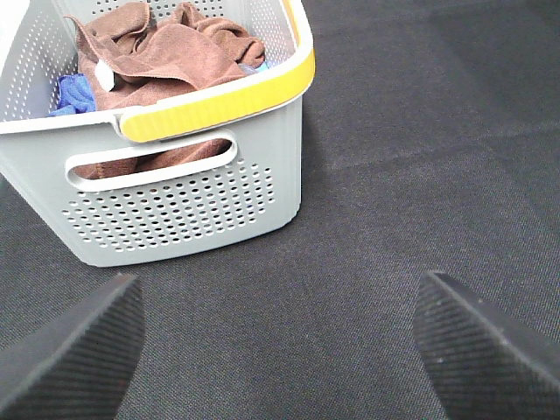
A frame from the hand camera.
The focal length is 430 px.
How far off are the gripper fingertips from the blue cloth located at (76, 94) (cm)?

44.2 cm

